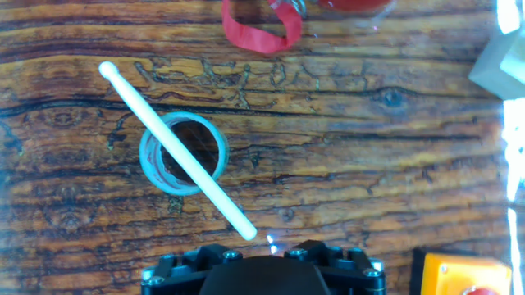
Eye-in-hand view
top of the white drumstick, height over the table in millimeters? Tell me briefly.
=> It reaches 76 mm.
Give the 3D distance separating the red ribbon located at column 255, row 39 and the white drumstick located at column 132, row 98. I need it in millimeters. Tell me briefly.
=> Around 152 mm, point to point.
